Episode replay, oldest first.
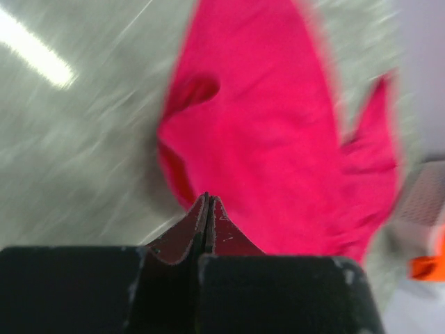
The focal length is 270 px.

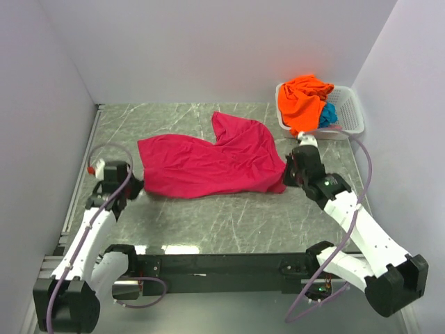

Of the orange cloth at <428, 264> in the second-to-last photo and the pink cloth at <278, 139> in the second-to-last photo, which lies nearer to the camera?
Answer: The pink cloth.
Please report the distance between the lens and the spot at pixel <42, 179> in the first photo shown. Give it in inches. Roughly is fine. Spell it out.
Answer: Eight inches.
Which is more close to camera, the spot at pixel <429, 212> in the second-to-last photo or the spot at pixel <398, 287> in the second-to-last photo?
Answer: The spot at pixel <429, 212> in the second-to-last photo.
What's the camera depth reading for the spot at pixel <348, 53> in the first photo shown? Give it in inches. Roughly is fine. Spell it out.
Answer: Sixteen inches.
